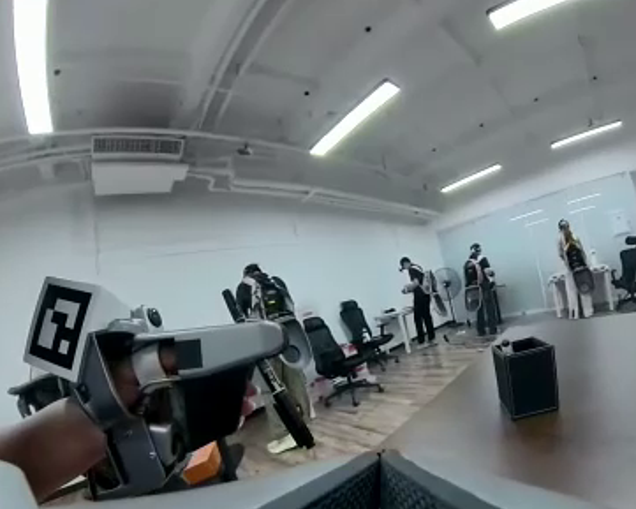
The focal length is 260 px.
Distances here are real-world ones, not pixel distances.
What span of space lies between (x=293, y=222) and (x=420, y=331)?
2.754 m

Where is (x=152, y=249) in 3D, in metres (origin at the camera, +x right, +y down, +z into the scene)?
(-2.015, -0.131, 3.198)

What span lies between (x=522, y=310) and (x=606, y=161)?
3.372 metres

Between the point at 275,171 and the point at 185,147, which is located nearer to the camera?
the point at 185,147

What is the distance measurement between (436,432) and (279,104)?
3.703 m

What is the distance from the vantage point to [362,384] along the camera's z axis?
9.240 ft

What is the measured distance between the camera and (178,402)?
0.572 ft

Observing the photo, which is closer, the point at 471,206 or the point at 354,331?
the point at 354,331

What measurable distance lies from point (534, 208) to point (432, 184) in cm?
223.0

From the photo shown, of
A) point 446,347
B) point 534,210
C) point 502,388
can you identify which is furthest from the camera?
point 534,210

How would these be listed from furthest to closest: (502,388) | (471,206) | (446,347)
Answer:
(471,206) > (446,347) > (502,388)

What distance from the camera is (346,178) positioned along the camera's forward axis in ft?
15.570

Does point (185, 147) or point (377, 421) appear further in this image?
point (185, 147)

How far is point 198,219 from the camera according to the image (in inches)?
140.69

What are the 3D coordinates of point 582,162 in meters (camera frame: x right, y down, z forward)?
(4.611, -2.035, 3.449)

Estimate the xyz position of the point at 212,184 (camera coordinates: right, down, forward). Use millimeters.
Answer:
(-1205, -817, 3125)

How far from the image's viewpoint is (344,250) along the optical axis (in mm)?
4536

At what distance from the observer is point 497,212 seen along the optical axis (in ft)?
15.787

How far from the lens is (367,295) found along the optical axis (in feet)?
14.720

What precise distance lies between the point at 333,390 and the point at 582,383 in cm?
313.3

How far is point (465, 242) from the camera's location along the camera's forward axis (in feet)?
17.482

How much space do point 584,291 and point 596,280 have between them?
2.534 ft

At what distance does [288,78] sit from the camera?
2914mm
